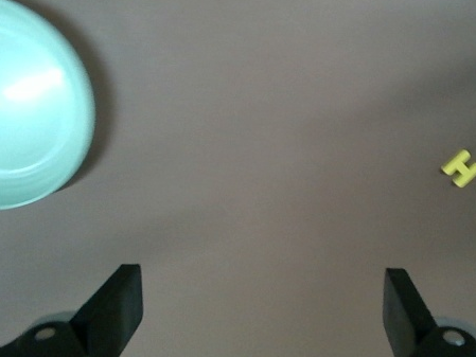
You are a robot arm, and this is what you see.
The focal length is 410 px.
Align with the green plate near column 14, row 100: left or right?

Left.

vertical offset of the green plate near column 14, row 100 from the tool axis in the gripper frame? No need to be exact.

0.07 metres up.

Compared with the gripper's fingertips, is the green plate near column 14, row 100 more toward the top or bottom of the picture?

Top.

